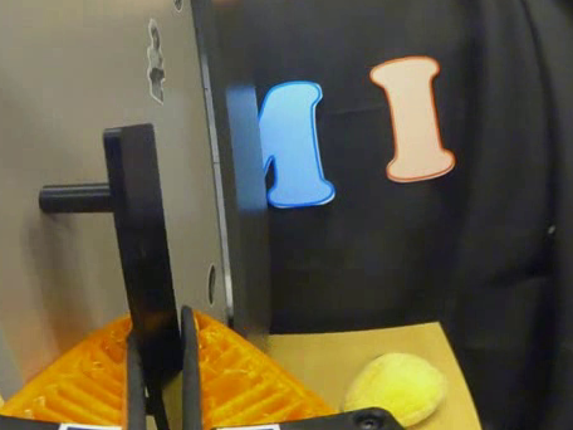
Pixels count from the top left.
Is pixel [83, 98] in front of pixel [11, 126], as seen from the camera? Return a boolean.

False

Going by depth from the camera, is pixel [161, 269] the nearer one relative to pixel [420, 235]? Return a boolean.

True

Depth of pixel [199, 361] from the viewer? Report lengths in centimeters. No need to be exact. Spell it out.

Eleven centimetres

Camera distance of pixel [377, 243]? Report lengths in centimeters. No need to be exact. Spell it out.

Eighty-nine centimetres

